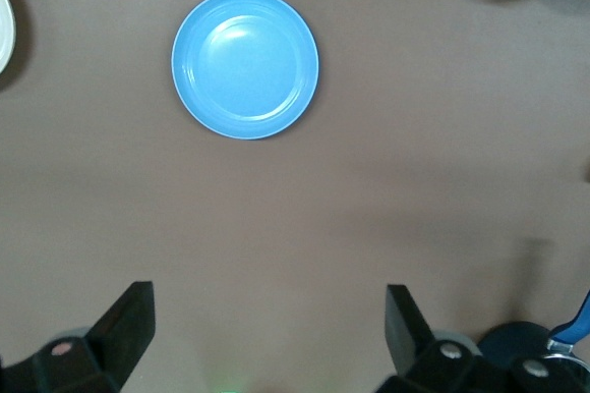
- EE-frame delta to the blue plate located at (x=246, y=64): left by 5.9 centimetres, up by 13.3 centimetres, forward by 40.5 centimetres
